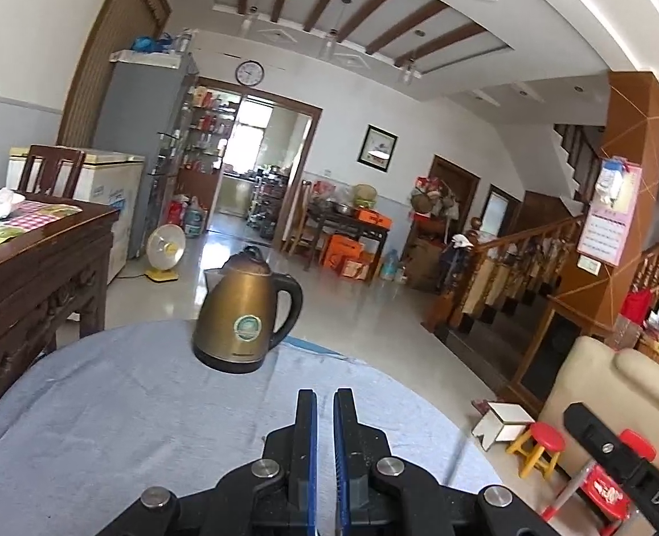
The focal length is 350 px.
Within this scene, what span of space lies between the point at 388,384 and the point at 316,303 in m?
2.32

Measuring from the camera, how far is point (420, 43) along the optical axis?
3.08m

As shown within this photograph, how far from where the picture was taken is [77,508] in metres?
0.24

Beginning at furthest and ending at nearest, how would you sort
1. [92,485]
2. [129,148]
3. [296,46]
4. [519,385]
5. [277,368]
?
1. [296,46]
2. [129,148]
3. [519,385]
4. [277,368]
5. [92,485]

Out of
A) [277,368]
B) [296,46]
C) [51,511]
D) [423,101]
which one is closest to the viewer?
[51,511]

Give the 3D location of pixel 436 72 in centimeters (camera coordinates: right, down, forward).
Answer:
(125.4, -234.5, 354.5)

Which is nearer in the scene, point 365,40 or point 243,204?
point 365,40

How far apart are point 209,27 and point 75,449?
482.9 centimetres

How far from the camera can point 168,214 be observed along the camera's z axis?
3.85 meters

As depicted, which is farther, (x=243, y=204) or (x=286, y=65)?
(x=243, y=204)

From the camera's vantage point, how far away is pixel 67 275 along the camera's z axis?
1.882 ft

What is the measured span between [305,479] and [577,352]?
6.965ft

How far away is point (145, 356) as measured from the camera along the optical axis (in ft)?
1.91

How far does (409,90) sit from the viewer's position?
4.43 m

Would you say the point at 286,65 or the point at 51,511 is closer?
the point at 51,511

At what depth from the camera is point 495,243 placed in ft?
10.32

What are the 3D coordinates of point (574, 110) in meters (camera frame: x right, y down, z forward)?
(2.845, -1.937, 3.038)

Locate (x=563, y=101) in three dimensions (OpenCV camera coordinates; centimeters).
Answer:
(265.9, -199.5, 302.6)

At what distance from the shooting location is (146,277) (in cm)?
239.8

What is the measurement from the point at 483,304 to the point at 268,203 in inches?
125.85

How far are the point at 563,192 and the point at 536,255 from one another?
2.38 m

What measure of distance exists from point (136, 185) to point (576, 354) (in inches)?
122.85

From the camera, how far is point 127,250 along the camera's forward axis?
253.3 cm
